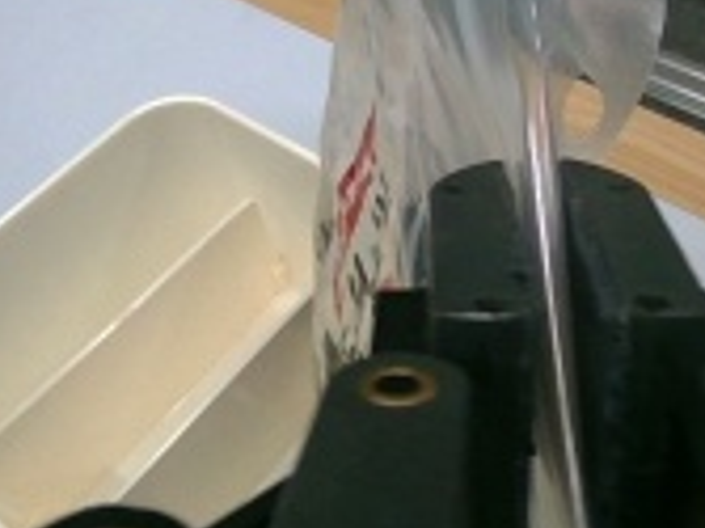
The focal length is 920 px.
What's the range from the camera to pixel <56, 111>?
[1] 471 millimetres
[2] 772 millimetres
[1] 471 millimetres
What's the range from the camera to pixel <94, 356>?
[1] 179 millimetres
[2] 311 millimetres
[2] 311 millimetres
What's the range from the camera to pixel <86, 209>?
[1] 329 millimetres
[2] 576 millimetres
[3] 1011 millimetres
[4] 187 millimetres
[1] 329 millimetres
